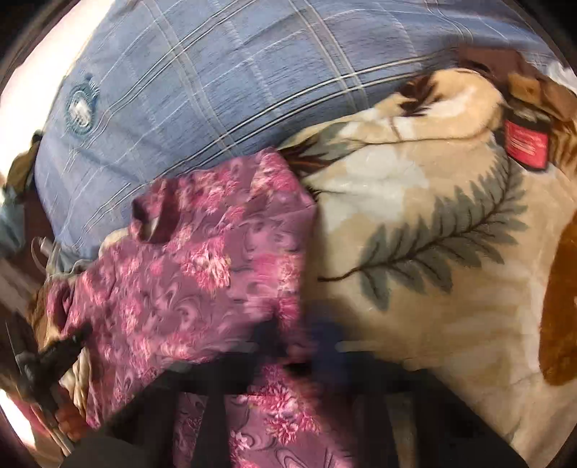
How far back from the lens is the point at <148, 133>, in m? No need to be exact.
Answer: That's 0.23 m.
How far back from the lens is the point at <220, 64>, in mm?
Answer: It's 177 mm away.
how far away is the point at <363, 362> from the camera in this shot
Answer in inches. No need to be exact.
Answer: The camera is 3 in from the point at <363, 362>.
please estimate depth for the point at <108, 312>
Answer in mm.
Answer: About 268 mm from the camera.
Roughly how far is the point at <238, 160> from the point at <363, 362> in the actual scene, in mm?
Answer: approx 238 mm
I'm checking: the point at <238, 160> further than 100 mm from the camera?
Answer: Yep.
